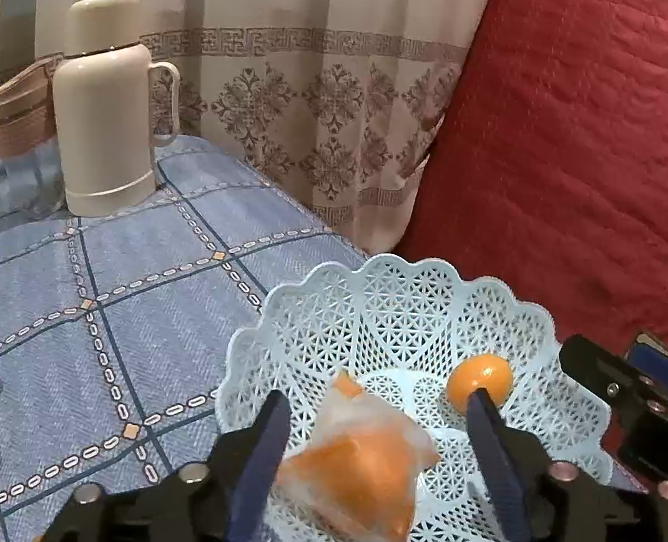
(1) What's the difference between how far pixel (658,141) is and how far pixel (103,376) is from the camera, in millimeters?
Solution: Approx. 367 millimeters.
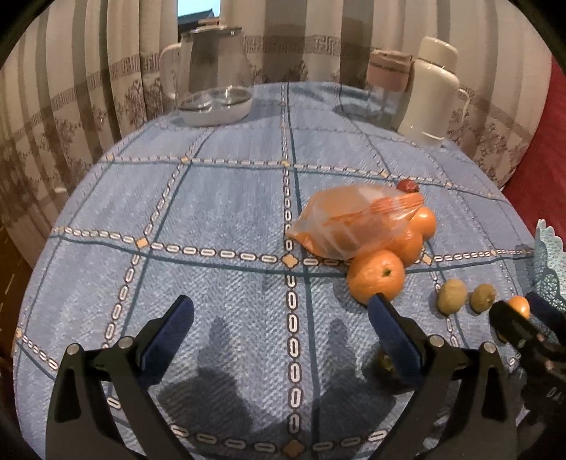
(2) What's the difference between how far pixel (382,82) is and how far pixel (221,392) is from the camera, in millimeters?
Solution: Approx. 217 millimeters.
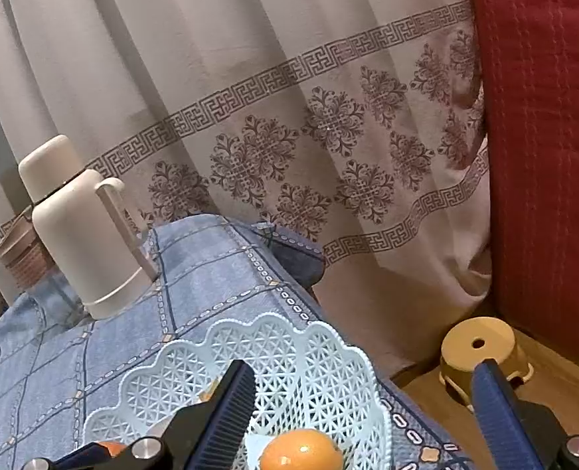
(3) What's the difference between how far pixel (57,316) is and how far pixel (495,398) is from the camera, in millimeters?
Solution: Approx. 510 millimeters.
